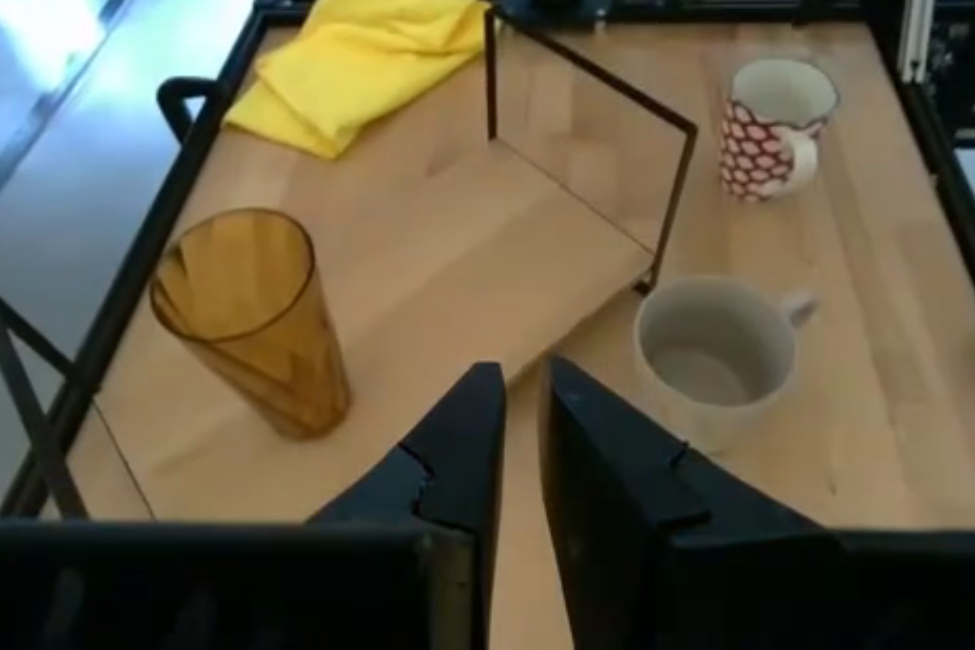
- Suppose the white mug at (714, 334) and the amber tumbler at (235, 290) swapped positions. From the camera's view, which side of the white mug at (714, 334) would the amber tumbler at (235, 290) sit on, right or left?
Options: right | left
- right
- Seen from the wrist camera, if the amber tumbler at (235, 290) were carried over to a box held by the gripper, which way would the amber tumbler at (235, 290) move, left or right?
Options: left | right
- right
- Does a leftward nudge carry the white mug at (714, 334) toward the centre or away from the centre of the image?
Options: toward the centre | away from the centre
- toward the centre
